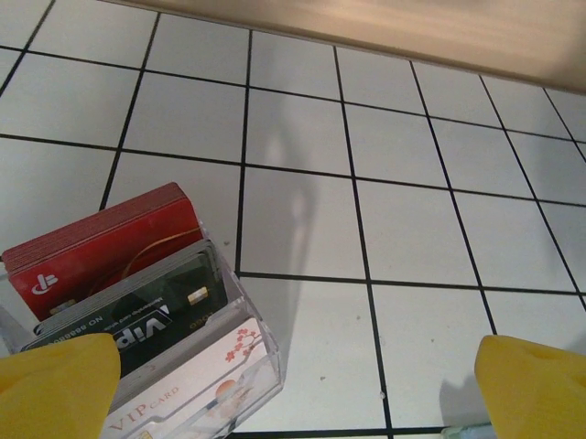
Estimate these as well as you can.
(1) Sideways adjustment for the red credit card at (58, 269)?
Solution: Left by 4.2 inches
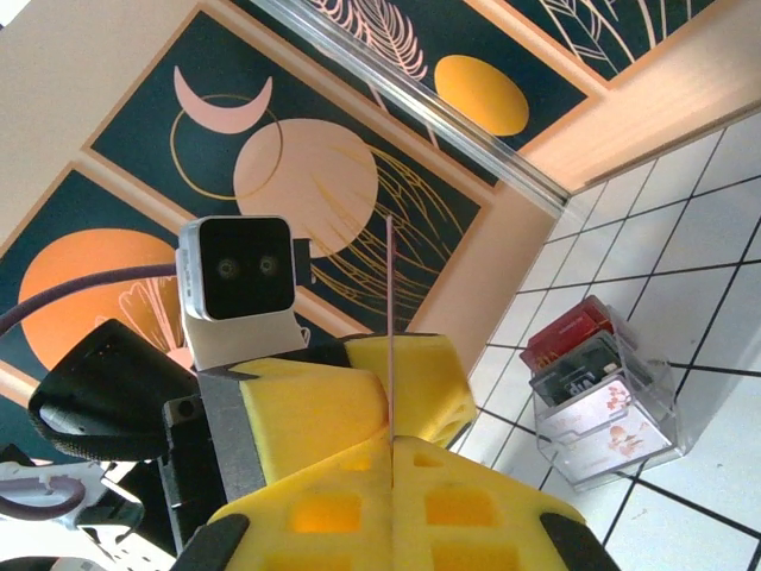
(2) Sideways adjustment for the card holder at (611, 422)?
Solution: Right by 7.0 inches
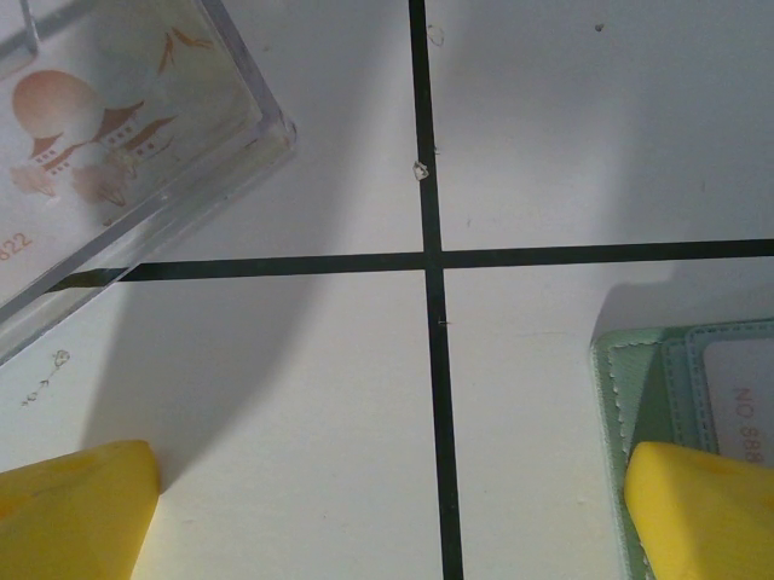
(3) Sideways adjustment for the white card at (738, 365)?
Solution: Right by 2.7 inches
